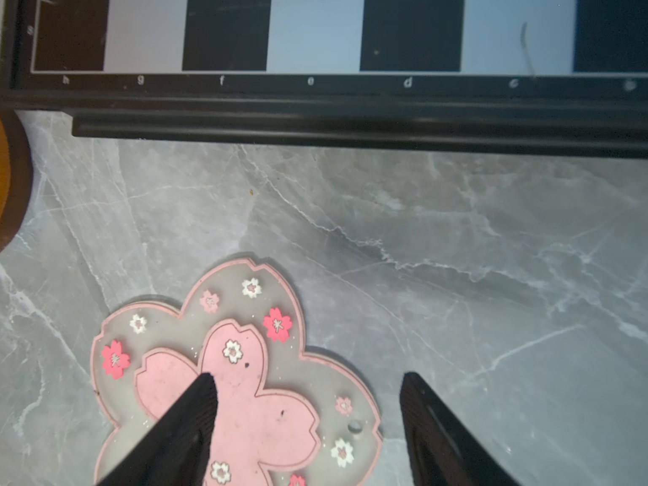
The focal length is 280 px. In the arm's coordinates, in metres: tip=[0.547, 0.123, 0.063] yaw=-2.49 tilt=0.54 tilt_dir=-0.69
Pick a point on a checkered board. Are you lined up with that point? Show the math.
Checkered board: pixel (546, 28)
Spot straight below the gripper: (322, 342)
Gap right in the image ≈ 0.080 m
Gap up in the image ≈ 0.115 m
Image right, in the arm's axes = (cos(yaw), sin(yaw)) = (cos(-2.49), sin(-2.49)) = (-0.795, -0.606)
Image up, in the arm's axes = (-sin(yaw), cos(yaw)) = (0.606, -0.795)
Move = gap right × image right + gap up × image up = 0.080 × (-0.795, -0.606) + 0.115 × (0.606, -0.795) = (0.006, -0.140) m
Target = tip + move = (0.547, 0.123) + (0.006, -0.140) = (0.553, -0.017) m
Distance to move = √(0.006² + (-0.140)²) = 0.140 m
Lined up (within 0.02 m)? 0.140 ≥ 0.02, so no
